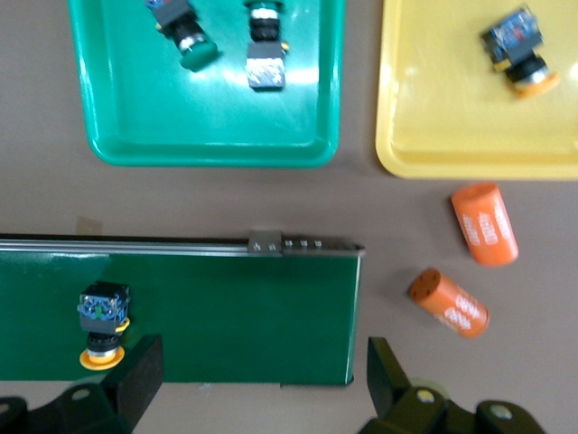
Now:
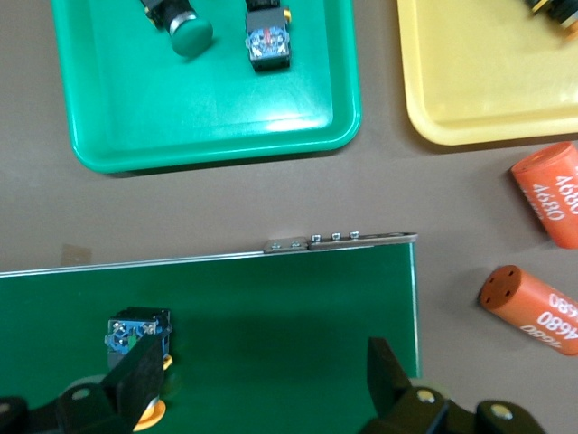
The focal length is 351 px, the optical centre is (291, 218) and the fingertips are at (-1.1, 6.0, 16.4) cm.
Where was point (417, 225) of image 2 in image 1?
[371, 231]
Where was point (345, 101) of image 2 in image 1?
[326, 131]
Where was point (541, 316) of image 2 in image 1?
[448, 310]
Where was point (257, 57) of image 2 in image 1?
[256, 84]
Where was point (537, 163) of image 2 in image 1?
[469, 198]
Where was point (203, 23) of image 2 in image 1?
[210, 47]
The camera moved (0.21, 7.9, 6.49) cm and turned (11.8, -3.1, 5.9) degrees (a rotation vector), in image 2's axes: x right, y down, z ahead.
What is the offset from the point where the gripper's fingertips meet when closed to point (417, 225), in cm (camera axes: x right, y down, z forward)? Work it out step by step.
Same point in image 1: (371, 231)
Lens distortion: small
Corrected for the turn = (371, 231) rotated by (-11.8, 3.1, -5.9) degrees = (399, 296)
Parallax in y = 296 - 225 = 71 px
Pixels from centre = 296 - 218 = 78 px
Depth = (focal length * move down - pixels from centre * move ahead) / parallax = (351 * 7.9 - 78 * 6.49) / 71 = (2772.9 - 506.22) / 71 = 2266.68 / 71 = 31.9 cm
Right of the camera = (x - centre x) * depth / focal length = (417 - 291) * 31.9 / 351 = 11.5 cm
Down from the camera = (y - centre y) * depth / focal length = (225 - 218) * 31.9 / 351 = 0.6 cm
From the fingertips = (right, down, depth) - fingertips = (11.5, 0.6, 31.9) - (-1.1, 6.0, 16.4) = (12.6, -5.4, 15.5) cm
Between the fingers? no
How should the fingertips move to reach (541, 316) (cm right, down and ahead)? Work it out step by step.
Same point in image 1: (448, 310)
Lens distortion: small
Corrected for the turn = (448, 310) rotated by (-11.8, 3.1, -5.9) degrees = (498, 377)
Parallax in y = 377 - 316 = 61 px
Pixels from centre = 377 - 218 = 159 px
Depth = (focal length * move down - pixels from centre * move ahead) / parallax = (351 * 7.9 - 159 * 6.49) / 61 = (2772.9 - 1031.91) / 61 = 1740.99 / 61 = 28.5 cm
Right of the camera: about 20.6 cm
Down from the camera: about 8.0 cm
From the fingertips = (right, down, depth) - fingertips = (20.6, 8.0, 28.5) - (-1.1, 6.0, 16.4) = (21.7, 2.0, 12.1) cm
Between the fingers? no
